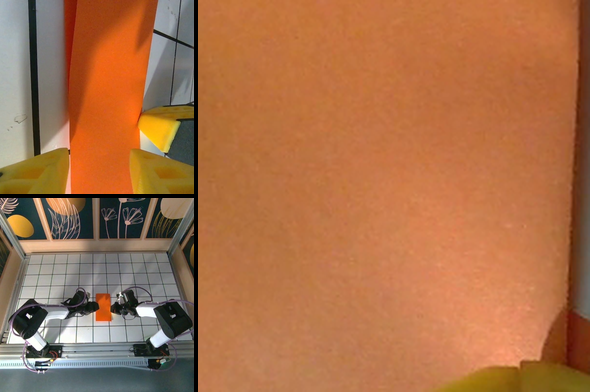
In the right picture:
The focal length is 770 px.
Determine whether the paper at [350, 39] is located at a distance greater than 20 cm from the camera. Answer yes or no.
No.
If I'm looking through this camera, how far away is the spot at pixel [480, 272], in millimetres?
97
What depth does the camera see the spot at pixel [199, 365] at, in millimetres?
158
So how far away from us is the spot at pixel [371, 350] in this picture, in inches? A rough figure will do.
5
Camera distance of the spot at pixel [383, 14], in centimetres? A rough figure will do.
10
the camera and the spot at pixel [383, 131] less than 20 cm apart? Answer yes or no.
Yes.
